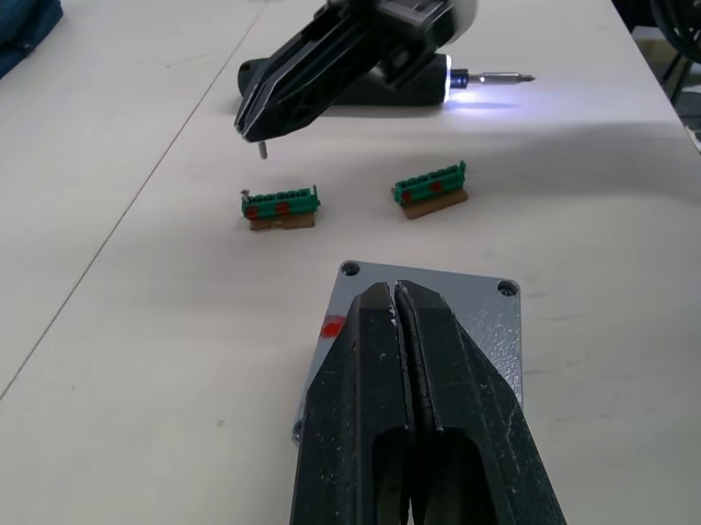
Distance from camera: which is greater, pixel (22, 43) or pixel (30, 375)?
Pixel (22, 43) is the farther one.

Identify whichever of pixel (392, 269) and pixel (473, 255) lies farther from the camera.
Pixel (473, 255) is farther.

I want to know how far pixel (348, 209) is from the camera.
Estimated at 28.6 cm.

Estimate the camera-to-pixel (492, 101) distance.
The depth is 35.9 cm.

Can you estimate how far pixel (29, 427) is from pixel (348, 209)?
Roughly 20.9 cm.

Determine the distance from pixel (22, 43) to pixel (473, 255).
About 53.5 cm apart.

